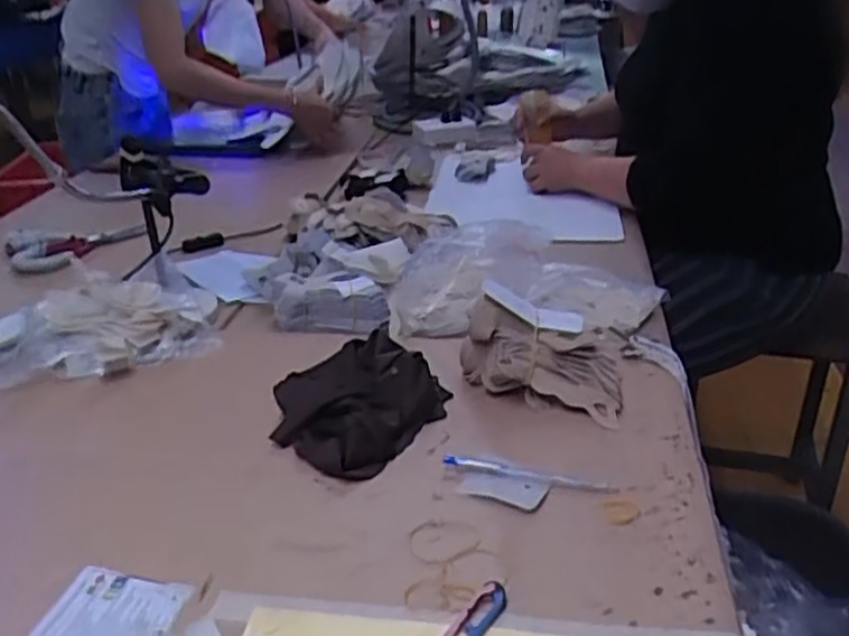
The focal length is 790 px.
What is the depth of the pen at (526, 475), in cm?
64.7
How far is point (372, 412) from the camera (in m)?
0.705
